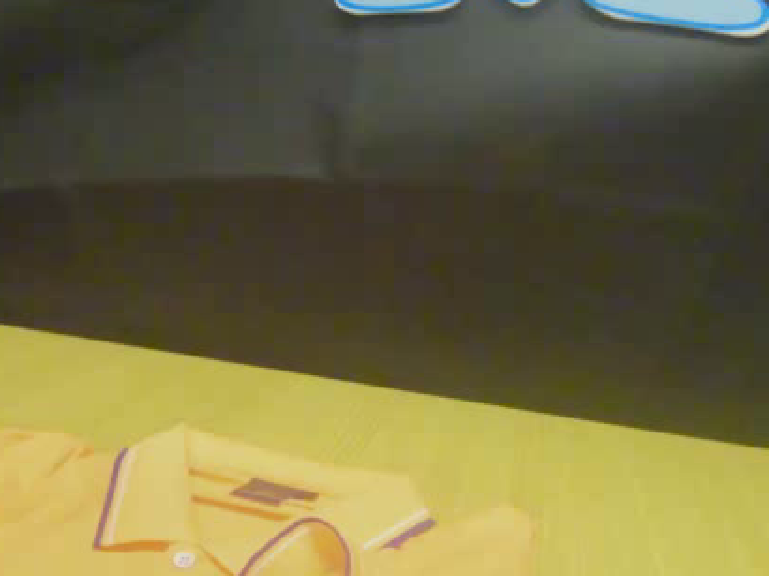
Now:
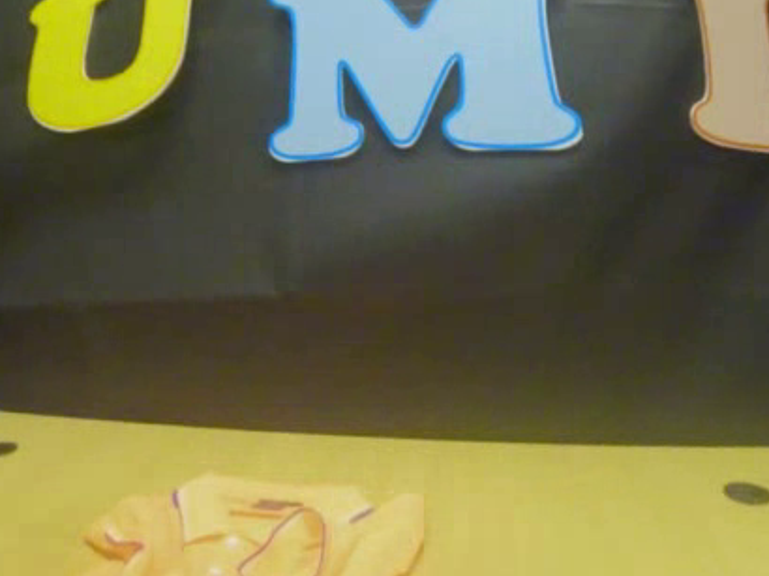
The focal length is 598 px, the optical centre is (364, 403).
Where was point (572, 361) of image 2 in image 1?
[728, 324]
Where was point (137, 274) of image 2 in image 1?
[144, 154]
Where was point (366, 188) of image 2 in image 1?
[466, 52]
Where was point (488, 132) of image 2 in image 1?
[643, 0]
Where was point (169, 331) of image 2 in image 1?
[176, 228]
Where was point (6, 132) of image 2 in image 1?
[19, 0]
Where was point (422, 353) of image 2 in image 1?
[524, 287]
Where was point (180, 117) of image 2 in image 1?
out of view
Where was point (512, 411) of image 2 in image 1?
[636, 385]
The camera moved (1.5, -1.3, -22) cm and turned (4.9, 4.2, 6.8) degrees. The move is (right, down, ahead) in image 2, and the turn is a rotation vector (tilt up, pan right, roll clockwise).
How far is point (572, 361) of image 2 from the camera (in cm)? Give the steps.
Match in image 1: (728, 324)
Lens distortion: too large to triangulate
Depth by eye ≈ 67.7 cm
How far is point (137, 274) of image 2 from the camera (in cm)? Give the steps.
Match in image 1: (144, 154)
Lens distortion: too large to triangulate
Depth by eye ≈ 75.0 cm
